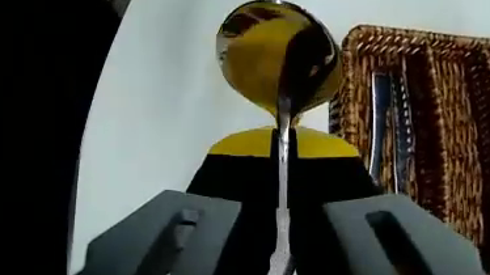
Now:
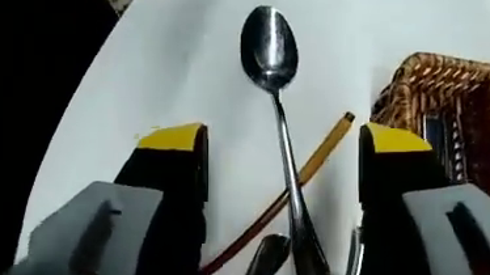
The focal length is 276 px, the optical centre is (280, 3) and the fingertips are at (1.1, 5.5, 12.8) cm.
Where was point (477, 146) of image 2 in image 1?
[418, 97]
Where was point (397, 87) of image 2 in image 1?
[342, 52]
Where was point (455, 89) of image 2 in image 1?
[398, 51]
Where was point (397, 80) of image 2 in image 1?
[343, 47]
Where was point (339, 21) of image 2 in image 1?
out of view
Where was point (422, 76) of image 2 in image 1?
[368, 42]
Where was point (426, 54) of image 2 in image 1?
[366, 26]
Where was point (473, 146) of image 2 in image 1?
[415, 97]
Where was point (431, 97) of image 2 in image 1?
[379, 58]
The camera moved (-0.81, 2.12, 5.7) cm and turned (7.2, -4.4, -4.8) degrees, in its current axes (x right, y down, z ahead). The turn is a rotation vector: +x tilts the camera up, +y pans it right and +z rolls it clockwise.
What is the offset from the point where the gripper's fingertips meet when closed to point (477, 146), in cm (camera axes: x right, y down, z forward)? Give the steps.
Same point in image 1: (418, 97)
Lens distortion: too large to triangulate
Depth: about 14.6 cm
Right of the camera: about 14.7 cm
Down from the camera: about 10.6 cm
Offset = (right, down, depth) - fingertips = (14.7, 10.6, 14.6) - (1.1, 5.5, 12.8) = (13.6, 5.1, 1.8) cm
Between the fingers? no
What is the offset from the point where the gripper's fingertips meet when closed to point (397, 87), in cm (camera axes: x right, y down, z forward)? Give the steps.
Same point in image 1: (342, 52)
Lens distortion: too large to triangulate
Depth: about 15.2 cm
Right of the camera: about 7.1 cm
Down from the camera: about 5.1 cm
Offset = (right, down, depth) - fingertips = (7.1, 5.1, 15.2) - (1.1, 5.5, 12.8) = (6.0, -0.4, 2.4) cm
Between the fingers? no
